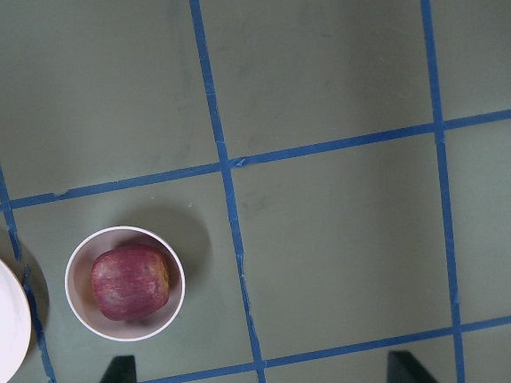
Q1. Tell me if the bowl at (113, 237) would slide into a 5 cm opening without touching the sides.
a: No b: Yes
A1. a

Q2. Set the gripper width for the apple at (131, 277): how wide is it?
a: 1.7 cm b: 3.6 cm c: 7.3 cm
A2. c

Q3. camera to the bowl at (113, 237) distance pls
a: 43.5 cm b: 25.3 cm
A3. a

